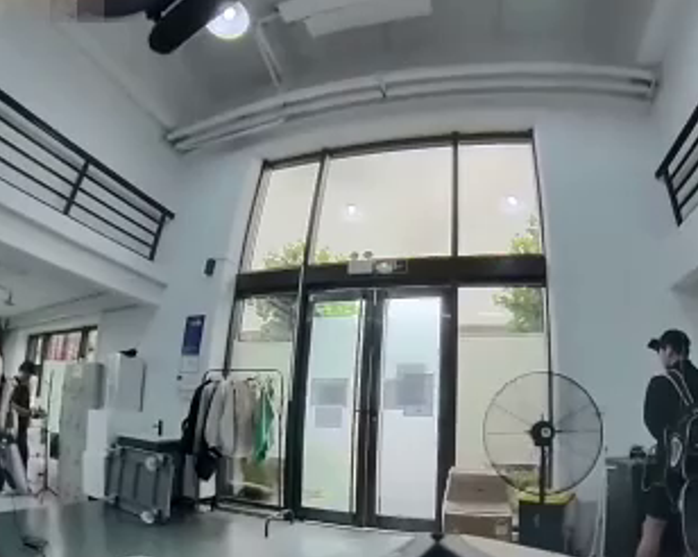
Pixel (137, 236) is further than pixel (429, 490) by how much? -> Roughly 6.1 feet.
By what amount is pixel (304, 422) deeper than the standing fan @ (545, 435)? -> Roughly 5.5 feet.
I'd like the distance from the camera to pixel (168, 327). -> Roughly 13.8 feet.
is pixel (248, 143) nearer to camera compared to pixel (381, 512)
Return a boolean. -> False
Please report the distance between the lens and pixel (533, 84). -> Roughly 11.2 feet.
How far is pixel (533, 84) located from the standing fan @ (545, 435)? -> Roughly 12.2 feet.
